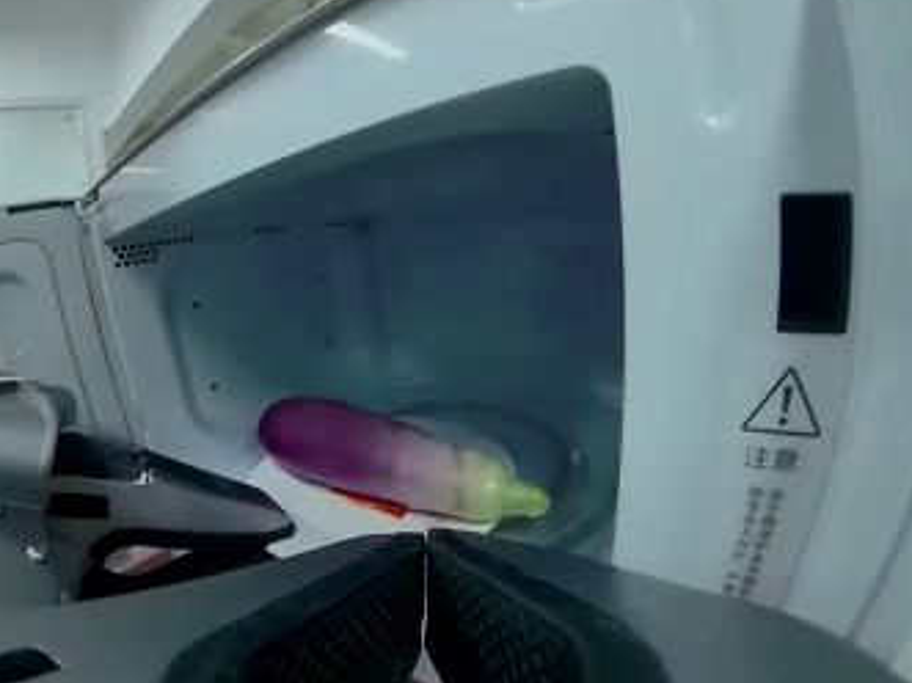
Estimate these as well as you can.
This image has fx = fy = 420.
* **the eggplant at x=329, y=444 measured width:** 42 mm
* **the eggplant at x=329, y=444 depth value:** 212 mm
